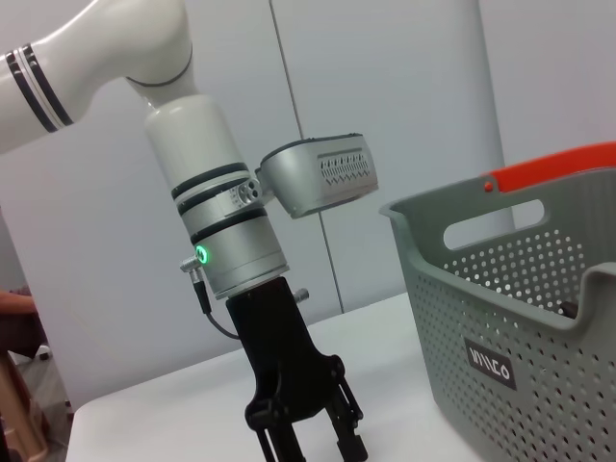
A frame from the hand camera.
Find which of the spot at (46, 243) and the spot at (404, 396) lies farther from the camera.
The spot at (46, 243).
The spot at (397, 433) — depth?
51.8 centimeters.
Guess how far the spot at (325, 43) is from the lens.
79.6 centimeters.
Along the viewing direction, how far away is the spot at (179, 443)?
58.9 centimeters.
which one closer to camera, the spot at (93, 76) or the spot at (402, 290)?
The spot at (93, 76).
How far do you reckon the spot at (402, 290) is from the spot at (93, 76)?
60.0 centimeters.
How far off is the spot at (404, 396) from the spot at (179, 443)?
23.0 centimeters.
